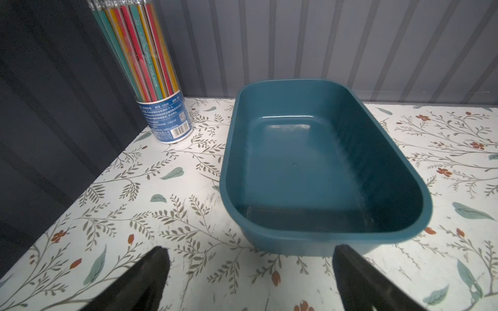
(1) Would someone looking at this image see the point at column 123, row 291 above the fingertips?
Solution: No
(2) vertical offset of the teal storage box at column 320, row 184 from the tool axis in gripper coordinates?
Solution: Down: 4.3 centimetres
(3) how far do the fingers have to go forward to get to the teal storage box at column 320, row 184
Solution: 12.0 centimetres
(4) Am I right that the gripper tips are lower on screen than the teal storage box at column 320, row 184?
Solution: Yes
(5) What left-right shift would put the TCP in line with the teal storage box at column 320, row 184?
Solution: Right: 9.1 centimetres
